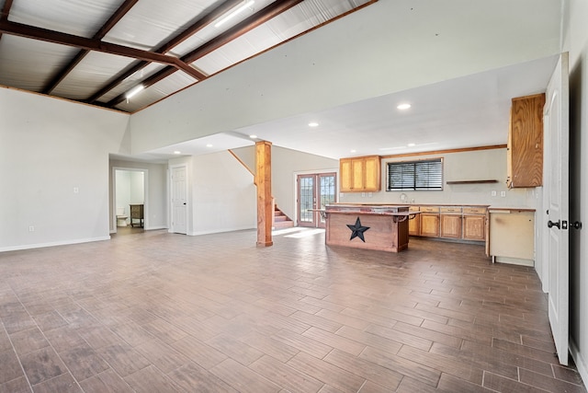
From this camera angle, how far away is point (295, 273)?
3.88 metres

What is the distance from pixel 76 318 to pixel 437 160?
7668mm

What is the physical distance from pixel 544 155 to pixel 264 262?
12.8 feet

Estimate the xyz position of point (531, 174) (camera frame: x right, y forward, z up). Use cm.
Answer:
(272, 312, 25)

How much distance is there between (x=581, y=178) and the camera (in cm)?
178

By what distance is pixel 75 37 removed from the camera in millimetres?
4812

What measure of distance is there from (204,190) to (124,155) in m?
2.34

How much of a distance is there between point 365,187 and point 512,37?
5658mm

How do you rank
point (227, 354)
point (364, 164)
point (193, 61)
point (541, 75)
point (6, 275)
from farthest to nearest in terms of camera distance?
1. point (364, 164)
2. point (193, 61)
3. point (6, 275)
4. point (541, 75)
5. point (227, 354)

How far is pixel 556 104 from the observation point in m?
2.06

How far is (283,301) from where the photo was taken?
2865 millimetres

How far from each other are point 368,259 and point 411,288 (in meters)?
1.51

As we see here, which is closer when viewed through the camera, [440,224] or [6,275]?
[6,275]

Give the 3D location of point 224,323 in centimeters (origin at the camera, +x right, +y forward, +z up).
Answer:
(-61, 238, -111)

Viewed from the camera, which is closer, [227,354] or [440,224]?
[227,354]

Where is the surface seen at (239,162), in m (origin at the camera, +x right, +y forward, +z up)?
(-1.90, 9.48, 1.18)

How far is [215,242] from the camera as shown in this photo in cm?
666

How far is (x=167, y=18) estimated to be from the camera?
14.8 feet

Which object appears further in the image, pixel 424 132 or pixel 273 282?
pixel 424 132

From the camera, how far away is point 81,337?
217 centimetres

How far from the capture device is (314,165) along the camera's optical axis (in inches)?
378

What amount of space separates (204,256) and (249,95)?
3.02 metres

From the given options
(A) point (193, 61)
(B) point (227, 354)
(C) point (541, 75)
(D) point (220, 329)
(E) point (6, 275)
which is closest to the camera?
(B) point (227, 354)
